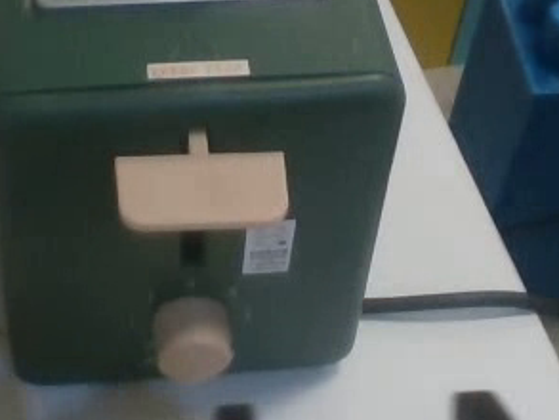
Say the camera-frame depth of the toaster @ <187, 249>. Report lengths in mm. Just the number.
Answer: 385
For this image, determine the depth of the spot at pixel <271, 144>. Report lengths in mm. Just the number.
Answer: 353
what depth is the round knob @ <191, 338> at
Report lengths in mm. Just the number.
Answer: 397
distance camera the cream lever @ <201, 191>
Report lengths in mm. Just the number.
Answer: 329
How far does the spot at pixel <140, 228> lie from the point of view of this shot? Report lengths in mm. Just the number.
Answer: 322
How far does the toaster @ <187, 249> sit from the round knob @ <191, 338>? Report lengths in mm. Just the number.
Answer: 34
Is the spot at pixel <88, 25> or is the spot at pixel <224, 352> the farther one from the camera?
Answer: spot at pixel <224, 352>
